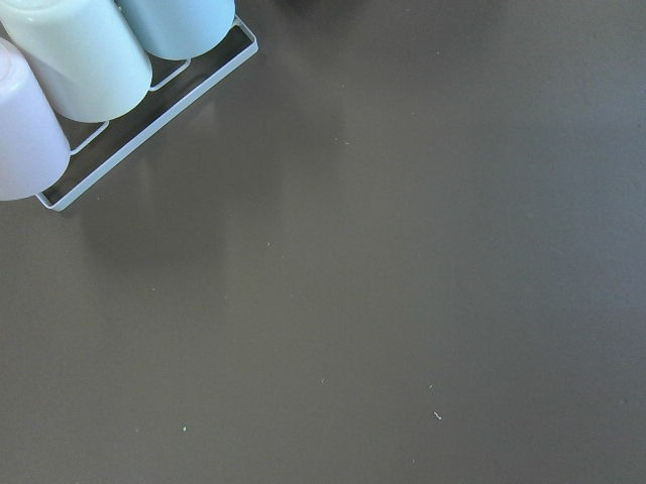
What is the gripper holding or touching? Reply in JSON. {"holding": null, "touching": null}
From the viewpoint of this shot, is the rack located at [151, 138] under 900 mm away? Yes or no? yes
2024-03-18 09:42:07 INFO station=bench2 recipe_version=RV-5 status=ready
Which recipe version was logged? The logged recipe version is RV-5.
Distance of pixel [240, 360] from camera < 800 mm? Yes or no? yes
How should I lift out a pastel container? Grip it gently around its smooth sides and lift it clear of the metal frame without knocking the ones beside it.
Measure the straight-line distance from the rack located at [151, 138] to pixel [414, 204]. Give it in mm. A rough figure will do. 239 mm
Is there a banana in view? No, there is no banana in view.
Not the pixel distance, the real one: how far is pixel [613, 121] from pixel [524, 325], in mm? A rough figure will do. 203 mm
